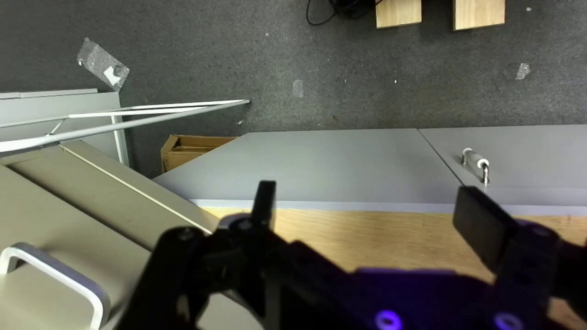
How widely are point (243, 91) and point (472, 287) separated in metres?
1.329

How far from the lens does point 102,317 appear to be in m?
0.229

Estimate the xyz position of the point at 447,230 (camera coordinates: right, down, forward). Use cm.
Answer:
(17.5, 7.4, 38.7)

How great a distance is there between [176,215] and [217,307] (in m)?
0.118

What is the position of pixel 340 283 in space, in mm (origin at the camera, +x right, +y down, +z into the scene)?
(11, 28, 81)

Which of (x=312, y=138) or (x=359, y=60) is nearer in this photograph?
(x=312, y=138)

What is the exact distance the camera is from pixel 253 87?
133.6cm

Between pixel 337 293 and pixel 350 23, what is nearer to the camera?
pixel 337 293

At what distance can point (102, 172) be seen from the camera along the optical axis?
386 mm

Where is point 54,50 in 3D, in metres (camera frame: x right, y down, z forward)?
(-1.095, -0.528, 1.533)

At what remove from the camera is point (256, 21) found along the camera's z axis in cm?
126.8

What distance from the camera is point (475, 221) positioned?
0.141 m

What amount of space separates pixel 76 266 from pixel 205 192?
273 mm

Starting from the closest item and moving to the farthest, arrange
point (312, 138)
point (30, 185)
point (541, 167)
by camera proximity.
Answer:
point (30, 185) → point (541, 167) → point (312, 138)

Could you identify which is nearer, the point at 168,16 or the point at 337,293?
the point at 337,293

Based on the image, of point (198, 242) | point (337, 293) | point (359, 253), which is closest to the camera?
point (337, 293)

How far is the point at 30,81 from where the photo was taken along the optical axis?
5.271 ft

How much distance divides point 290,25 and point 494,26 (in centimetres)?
67.9

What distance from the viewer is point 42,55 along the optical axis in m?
1.557

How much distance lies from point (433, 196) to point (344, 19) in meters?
0.892

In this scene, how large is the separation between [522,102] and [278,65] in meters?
0.854

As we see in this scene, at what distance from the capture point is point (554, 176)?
56.1 centimetres

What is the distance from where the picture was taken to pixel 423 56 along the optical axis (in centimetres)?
115.4
